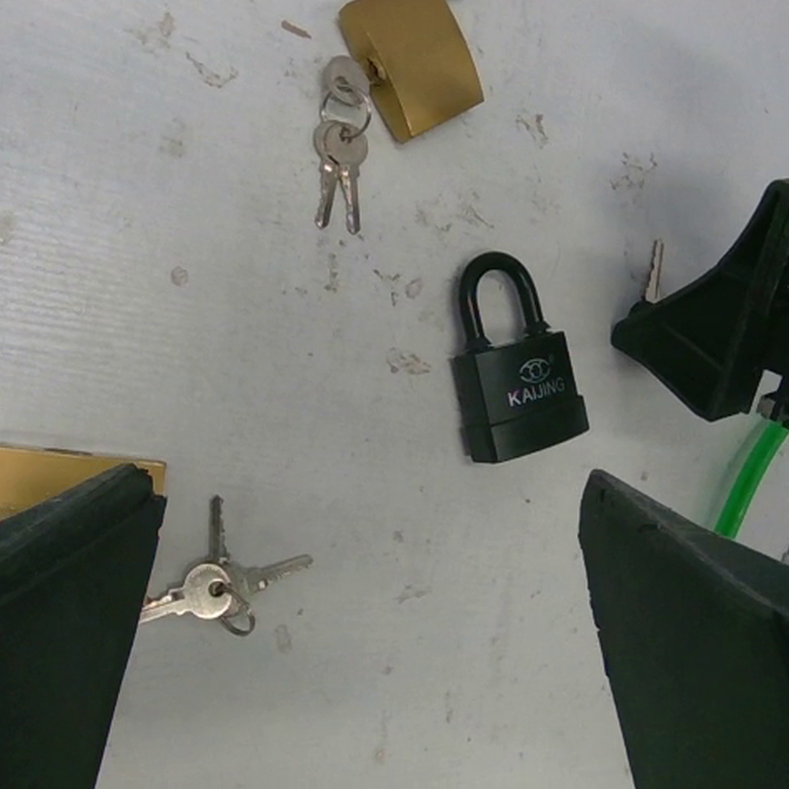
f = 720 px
- If the robot must leave behind whichever item appears nearer the bottom of the photo, which of the brass padlock at pixel x=403, y=35 or the black padlock at pixel x=516, y=385 does it take?
- the brass padlock
- For the black padlock at pixel x=516, y=385 to have a larger x coordinate than the small key at pixel x=345, y=147, which way must the x-axis increase across the image: right or left?
- right
- Which half of the picture (right or left) would you mask so that the black padlock at pixel x=516, y=385 disappears?
- right
- If the screen darkens row by row starting at the bottom, which of the brass padlock at pixel x=403, y=35 or the black padlock at pixel x=516, y=385 goes dark first?
- the black padlock
